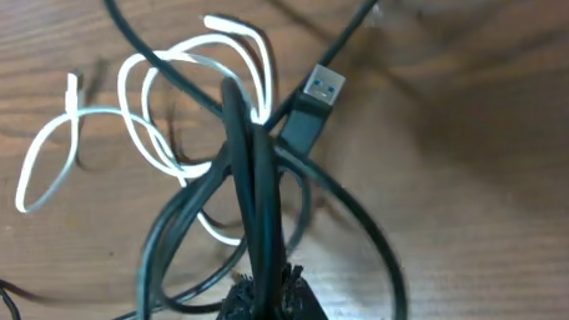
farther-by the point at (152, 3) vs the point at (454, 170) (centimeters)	6.0
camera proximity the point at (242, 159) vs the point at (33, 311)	point at (242, 159)
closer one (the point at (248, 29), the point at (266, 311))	point at (266, 311)
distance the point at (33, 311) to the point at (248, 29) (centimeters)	23.7
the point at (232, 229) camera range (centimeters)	22.8
